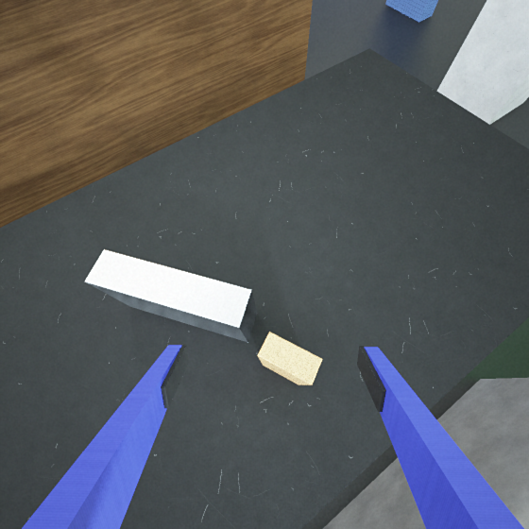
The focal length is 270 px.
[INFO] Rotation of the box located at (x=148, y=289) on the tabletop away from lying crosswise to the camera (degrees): 17
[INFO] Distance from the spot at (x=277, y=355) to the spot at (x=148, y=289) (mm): 144
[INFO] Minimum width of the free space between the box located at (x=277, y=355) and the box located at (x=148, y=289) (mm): 29
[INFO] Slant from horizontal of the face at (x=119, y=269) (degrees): 0
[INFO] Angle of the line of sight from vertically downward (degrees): 24
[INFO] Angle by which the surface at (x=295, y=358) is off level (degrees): 0
